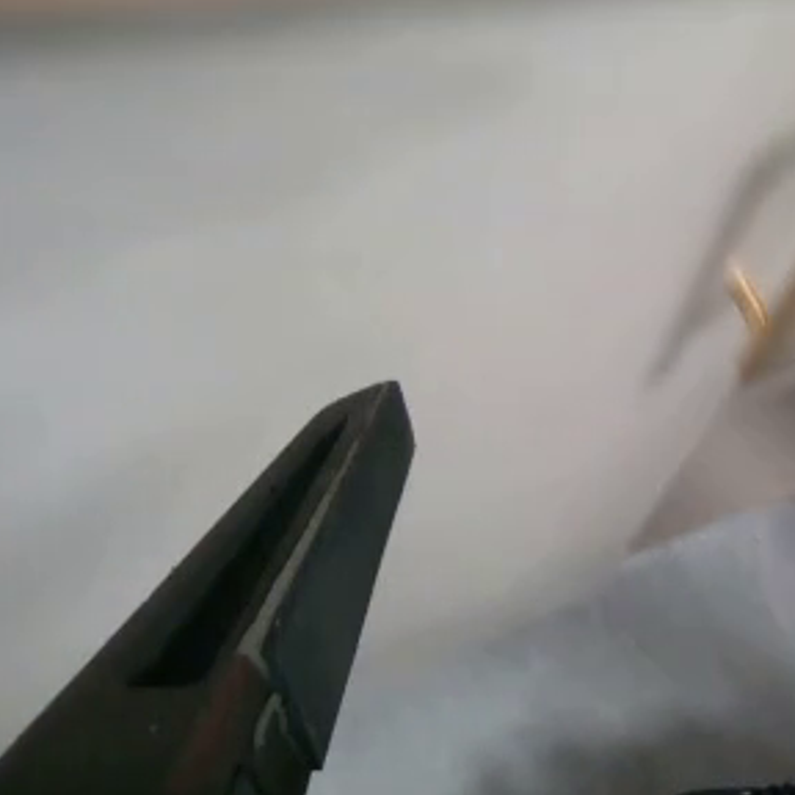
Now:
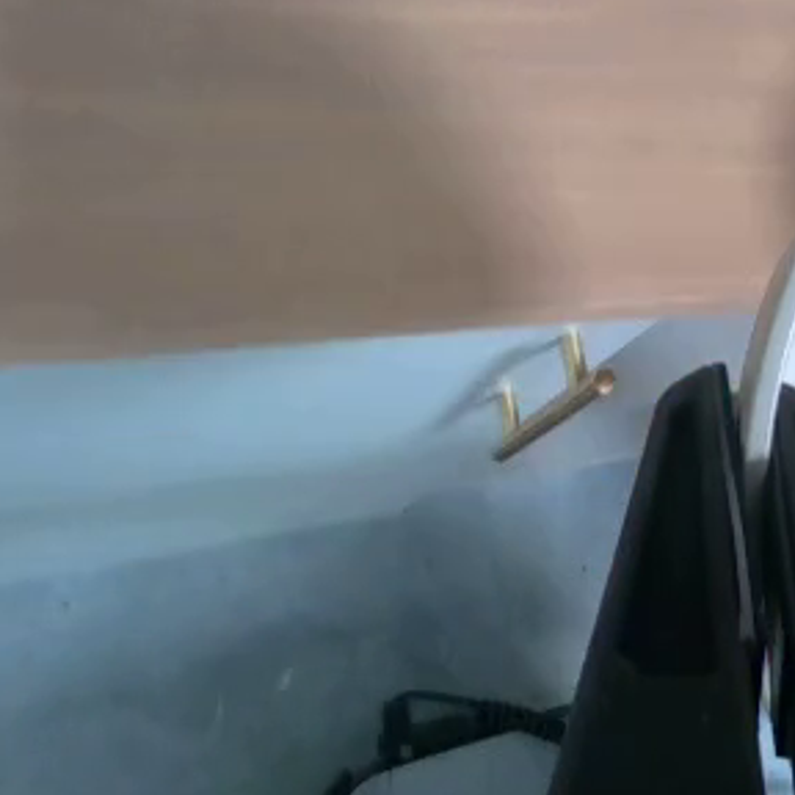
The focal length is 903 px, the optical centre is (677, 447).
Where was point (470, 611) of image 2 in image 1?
[712, 706]
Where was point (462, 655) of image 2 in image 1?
[716, 758]
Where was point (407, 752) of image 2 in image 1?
out of view
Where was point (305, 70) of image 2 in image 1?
out of view
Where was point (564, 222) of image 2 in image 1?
out of view
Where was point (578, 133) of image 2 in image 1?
out of view
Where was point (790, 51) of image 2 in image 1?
out of view
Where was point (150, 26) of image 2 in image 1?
out of view
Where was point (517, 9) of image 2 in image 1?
out of view
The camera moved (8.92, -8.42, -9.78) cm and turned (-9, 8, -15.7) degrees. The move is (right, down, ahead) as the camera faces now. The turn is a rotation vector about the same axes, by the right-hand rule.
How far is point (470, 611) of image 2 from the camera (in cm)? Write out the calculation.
Match in image 1: (712, 706)
Lens distortion: small
Without the rotation = (712, 706) rotated by (9, -8, 15.7) degrees = (537, 544)
Disparity in x = 537 − 470 = 67 px
Pixels from centre = 537 − 677 = -140 px
Depth = (focal length × move right − pixels from centre × move ahead) ÷ disparity = (903 × 8.92 − (-140) × (-9.78)) ÷ 67 = (8054.76 − 1369.2) ÷ 67 = 6685.56 ÷ 67 = 99.8 cm
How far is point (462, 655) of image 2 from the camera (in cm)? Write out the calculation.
Match in image 1: (716, 758)
Lens distortion: small
Without the rotation = (716, 758) rotated by (9, -8, 15.7) degrees = (528, 592)
Disparity in x = 528 − 462 = 66 px
Pixels from centre = 528 − 677 = -149 px
Depth = (focal length × move right − pixels from centre × move ahead) ÷ disparity = (903 × 8.92 − (-149) × (-9.78)) ÷ 66 = (8054.76 − 1457.22) ÷ 66 = 6597.54 ÷ 66 = 100.0 cm
